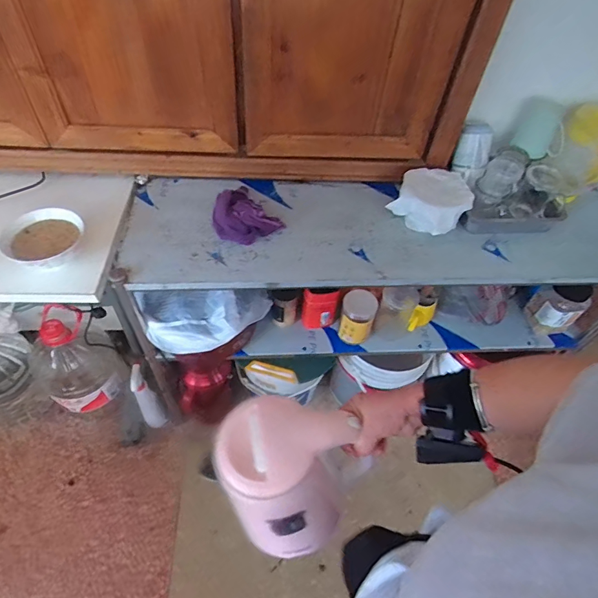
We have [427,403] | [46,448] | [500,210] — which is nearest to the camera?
[427,403]

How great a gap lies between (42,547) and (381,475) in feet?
3.305

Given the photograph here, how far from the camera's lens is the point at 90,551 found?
1.174 metres

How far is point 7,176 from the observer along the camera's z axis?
962 mm

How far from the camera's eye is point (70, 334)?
1.168m

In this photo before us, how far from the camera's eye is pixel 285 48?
30.30 inches

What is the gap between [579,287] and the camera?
0.987m

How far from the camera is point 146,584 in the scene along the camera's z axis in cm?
113.2

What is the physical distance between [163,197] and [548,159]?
0.900m

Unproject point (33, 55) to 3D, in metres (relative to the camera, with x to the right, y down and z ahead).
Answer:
(-0.493, -0.452, 0.767)

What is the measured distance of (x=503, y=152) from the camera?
0.961 metres

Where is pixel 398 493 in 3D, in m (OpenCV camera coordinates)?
(0.316, 0.621, 1.324)

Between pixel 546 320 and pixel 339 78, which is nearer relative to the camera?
pixel 339 78

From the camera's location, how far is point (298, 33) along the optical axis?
2.463ft

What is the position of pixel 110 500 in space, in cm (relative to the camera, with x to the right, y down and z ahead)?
(-57.0, 61.0, 125.5)

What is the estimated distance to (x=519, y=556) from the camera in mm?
237

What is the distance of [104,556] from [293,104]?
50.83 inches

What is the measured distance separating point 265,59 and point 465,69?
39.5 centimetres

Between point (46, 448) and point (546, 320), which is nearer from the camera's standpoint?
point (546, 320)

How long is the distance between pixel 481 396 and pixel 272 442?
0.228m

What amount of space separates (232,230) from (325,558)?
979mm

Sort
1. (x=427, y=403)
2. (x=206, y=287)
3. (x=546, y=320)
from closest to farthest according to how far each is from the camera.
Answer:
(x=427, y=403), (x=206, y=287), (x=546, y=320)
